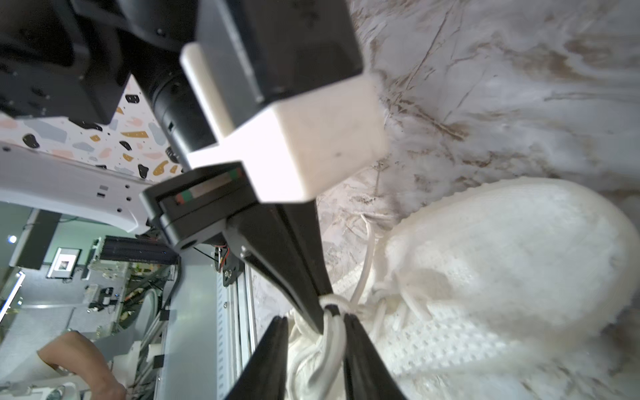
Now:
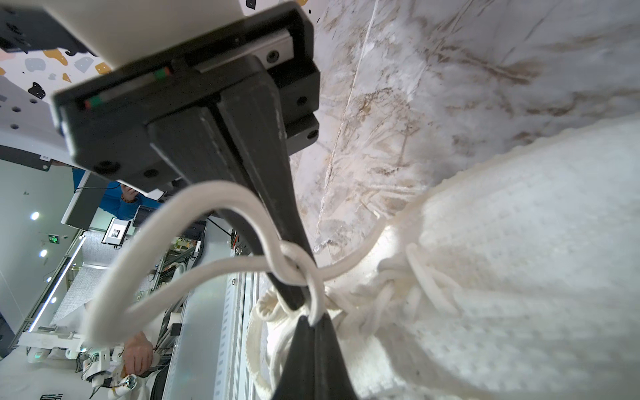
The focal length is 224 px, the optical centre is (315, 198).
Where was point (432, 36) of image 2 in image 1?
[392, 89]
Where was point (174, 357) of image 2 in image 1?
[158, 390]
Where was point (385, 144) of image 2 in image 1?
[362, 176]
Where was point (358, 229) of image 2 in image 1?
[346, 250]
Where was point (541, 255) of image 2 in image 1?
[476, 272]
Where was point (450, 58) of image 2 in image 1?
[407, 110]
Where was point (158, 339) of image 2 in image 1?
[136, 376]
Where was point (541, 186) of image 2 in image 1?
[473, 226]
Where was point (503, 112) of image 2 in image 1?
[448, 160]
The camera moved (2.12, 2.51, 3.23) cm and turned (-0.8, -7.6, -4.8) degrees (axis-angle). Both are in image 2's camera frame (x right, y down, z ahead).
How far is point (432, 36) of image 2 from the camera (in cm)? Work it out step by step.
Match in image 1: (392, 89)
Lens distortion: small, but non-square pixels can throw off triangulation
Depth ≈ 18.8 cm
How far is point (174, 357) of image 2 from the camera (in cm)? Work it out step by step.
Match in image 1: (158, 390)
Lens distortion: small, but non-square pixels can throw off triangulation
Depth ≈ 61.9 cm
